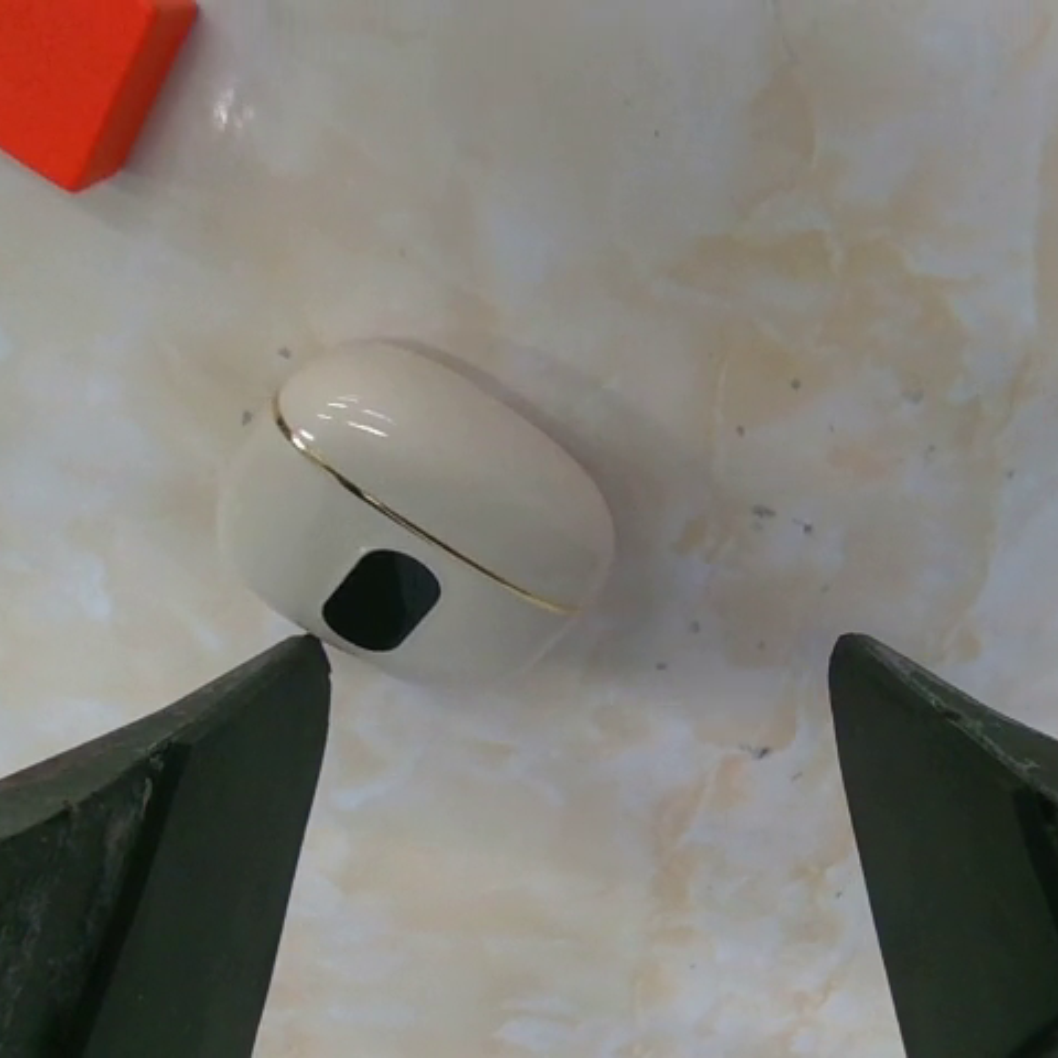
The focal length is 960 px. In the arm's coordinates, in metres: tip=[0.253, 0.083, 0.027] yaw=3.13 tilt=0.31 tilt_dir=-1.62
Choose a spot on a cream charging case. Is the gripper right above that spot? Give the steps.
Cream charging case: at (417, 527)
Spot straight below the gripper: (577, 628)
Offset right in the image ≈ -0.023 m
Offset up in the image ≈ 0.023 m
Image right, in the arm's axes = (cos(yaw), sin(yaw)) = (cos(3.13), sin(3.13)) = (-1.000, 0.012)
Image up, in the arm's axes = (-sin(yaw), cos(yaw)) = (-0.012, -1.000)
Move = offset right · image right + offset up · image up = -0.023 · (-1.000, 0.012) + 0.023 · (-0.012, -1.000) = (0.023, -0.023) m
Goal = tip + move = (0.253, 0.083) + (0.023, -0.023) = (0.276, 0.060) m
Length of the move = √(0.023² + (-0.023)²) = 0.033 m
Lined up (within 0.02 m)? 0.033 ≥ 0.02, so no
